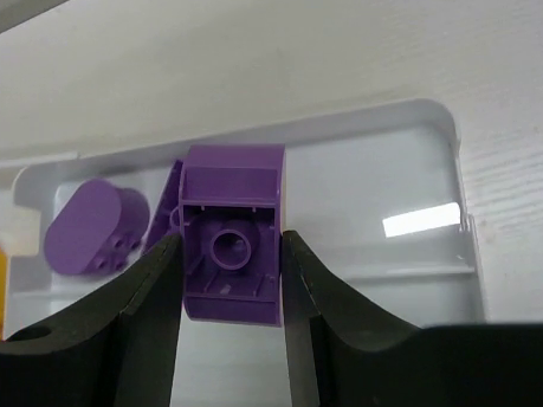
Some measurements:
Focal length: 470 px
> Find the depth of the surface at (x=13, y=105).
0.353 meters.
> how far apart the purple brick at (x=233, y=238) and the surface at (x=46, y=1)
0.321 meters.
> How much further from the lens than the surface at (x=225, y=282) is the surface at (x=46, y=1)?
0.212 meters.
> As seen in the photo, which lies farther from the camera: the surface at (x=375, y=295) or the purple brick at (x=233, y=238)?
The surface at (x=375, y=295).
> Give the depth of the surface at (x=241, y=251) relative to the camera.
0.146 meters.
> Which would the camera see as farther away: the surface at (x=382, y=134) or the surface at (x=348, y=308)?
The surface at (x=382, y=134).
